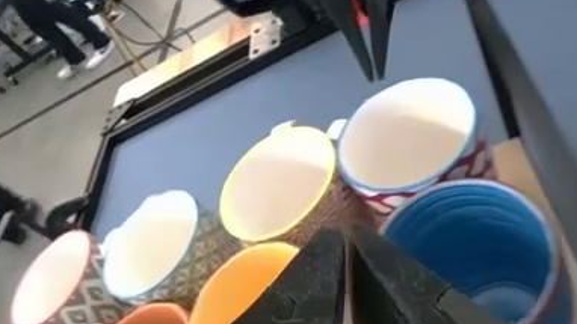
Would a small pan to the left move the blue glazed mug near <472, 229> closer to the edge of the picture?

Yes

Which half of the picture would contain the patterned mug near <411, 142>, left or right, after a flip that keeps the top and bottom edges where they are?

Left

